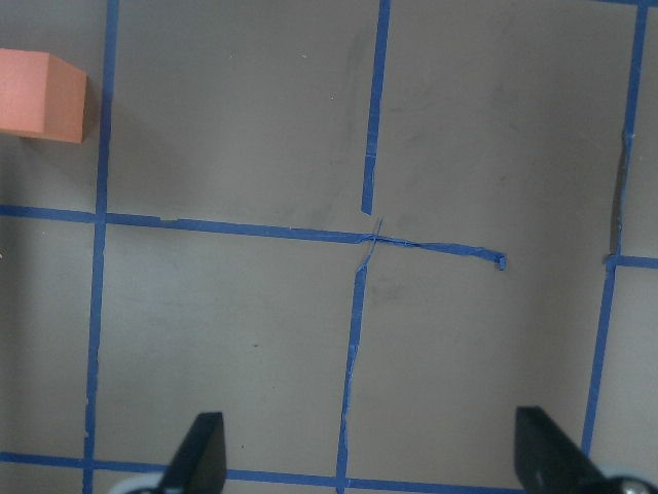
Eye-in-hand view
How far must I push the gripper forward so the fingertips line up with the orange block? A rough figure will do. Say it as you would aloud.
Twenty-three centimetres.
The orange block right of the gripper? True or false?
False.
